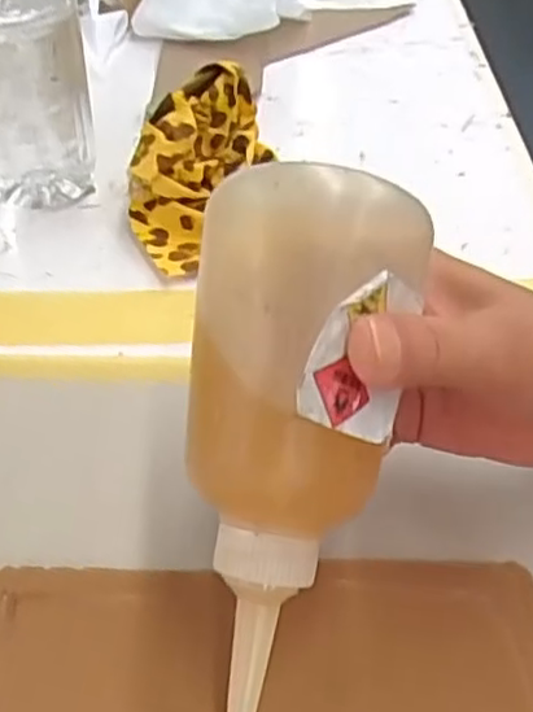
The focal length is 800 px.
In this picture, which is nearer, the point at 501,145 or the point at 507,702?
the point at 507,702

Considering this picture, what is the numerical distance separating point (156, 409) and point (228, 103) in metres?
0.188

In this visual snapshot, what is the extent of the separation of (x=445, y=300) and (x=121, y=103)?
36.9 cm

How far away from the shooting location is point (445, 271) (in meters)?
0.263

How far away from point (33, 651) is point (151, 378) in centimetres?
13.9

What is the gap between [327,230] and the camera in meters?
0.215

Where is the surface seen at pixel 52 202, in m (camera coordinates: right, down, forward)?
(-0.122, -0.086, 0.457)

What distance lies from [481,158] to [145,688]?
376mm

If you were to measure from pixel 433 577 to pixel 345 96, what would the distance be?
36.5 cm

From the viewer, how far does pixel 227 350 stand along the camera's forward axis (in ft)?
0.711

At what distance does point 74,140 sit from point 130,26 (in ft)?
0.753

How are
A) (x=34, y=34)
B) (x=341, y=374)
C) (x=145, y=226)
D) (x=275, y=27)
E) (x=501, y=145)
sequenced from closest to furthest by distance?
(x=341, y=374) < (x=34, y=34) < (x=145, y=226) < (x=501, y=145) < (x=275, y=27)

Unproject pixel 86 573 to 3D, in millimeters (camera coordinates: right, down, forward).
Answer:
(-64, 77, 273)

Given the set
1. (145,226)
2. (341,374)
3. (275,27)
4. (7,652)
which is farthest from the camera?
(275,27)

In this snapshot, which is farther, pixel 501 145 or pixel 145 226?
pixel 501 145

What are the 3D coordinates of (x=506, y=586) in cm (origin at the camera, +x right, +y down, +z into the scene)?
(8.4, 8.1, 28.2)

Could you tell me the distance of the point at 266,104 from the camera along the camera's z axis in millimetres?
549

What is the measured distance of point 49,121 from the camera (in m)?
0.415

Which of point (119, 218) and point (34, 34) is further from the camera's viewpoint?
point (119, 218)

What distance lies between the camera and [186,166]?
421 mm

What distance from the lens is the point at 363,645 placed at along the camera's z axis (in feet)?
0.853

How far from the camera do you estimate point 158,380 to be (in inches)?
13.84

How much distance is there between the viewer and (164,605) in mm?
268
